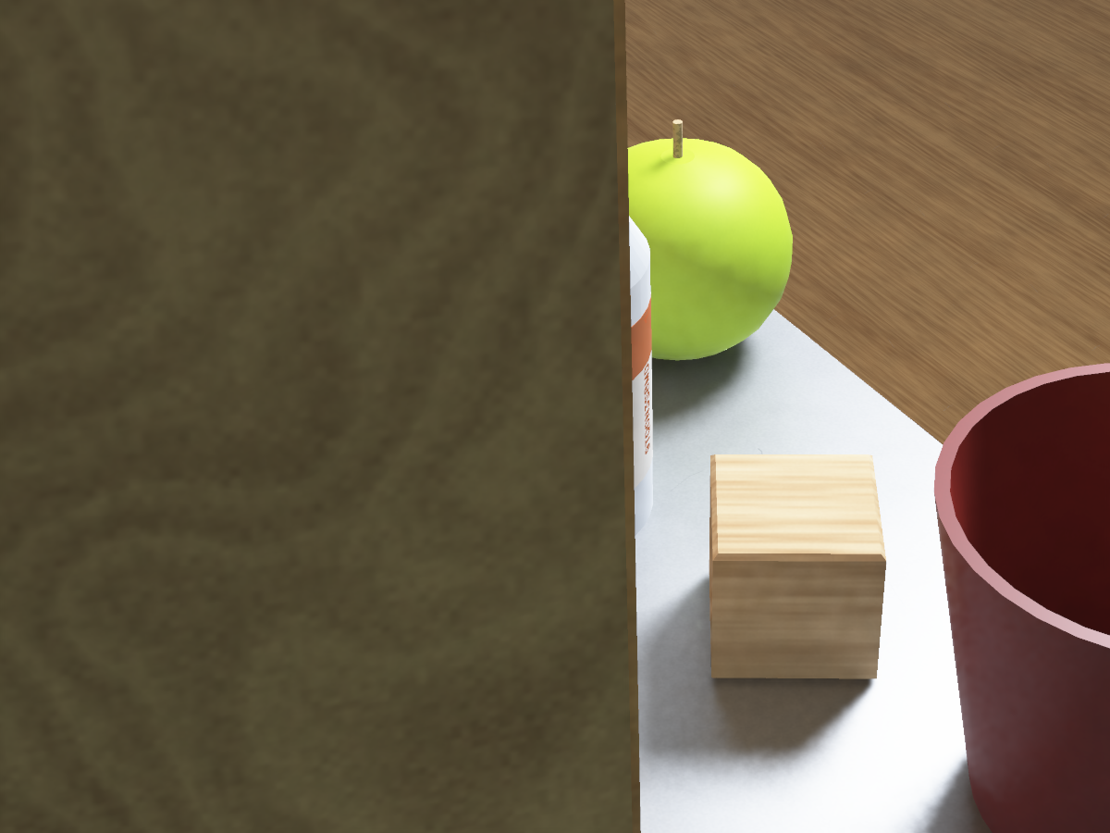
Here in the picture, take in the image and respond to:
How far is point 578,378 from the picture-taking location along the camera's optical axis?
255mm

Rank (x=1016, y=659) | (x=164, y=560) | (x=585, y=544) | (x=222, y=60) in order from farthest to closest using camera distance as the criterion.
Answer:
(x=1016, y=659) > (x=585, y=544) > (x=164, y=560) > (x=222, y=60)

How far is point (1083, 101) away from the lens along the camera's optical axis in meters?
2.08

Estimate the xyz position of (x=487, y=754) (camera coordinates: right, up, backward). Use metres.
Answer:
(-0.010, -0.051, -0.290)

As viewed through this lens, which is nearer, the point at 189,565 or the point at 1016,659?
the point at 189,565

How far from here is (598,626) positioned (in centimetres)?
28.2

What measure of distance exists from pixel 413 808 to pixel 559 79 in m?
0.12

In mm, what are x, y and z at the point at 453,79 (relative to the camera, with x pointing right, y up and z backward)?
(-12, 39, -224)

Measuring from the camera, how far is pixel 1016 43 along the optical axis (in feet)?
7.21

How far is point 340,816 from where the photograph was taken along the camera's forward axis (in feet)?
0.95

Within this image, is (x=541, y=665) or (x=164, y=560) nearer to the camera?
(x=164, y=560)

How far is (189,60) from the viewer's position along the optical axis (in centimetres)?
21.4

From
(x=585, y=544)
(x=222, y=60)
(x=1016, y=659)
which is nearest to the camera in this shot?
(x=222, y=60)

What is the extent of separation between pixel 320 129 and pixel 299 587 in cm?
6.8

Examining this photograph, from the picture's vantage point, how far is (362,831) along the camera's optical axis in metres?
0.29

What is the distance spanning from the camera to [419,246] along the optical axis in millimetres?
236

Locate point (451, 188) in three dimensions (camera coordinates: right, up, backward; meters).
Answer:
(-0.012, 0.028, -0.233)

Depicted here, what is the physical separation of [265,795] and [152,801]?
16 millimetres

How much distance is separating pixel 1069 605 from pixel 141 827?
218mm

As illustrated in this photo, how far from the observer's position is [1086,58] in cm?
216.0

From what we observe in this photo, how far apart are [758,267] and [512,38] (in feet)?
0.94

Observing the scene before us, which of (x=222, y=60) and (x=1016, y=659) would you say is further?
(x=1016, y=659)

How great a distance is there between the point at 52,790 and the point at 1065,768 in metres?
0.19
